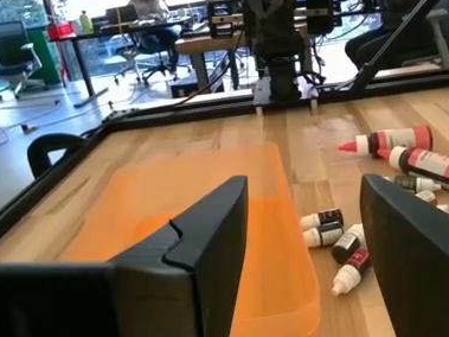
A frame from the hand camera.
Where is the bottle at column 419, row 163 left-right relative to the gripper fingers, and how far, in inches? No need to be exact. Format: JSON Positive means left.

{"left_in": -6}

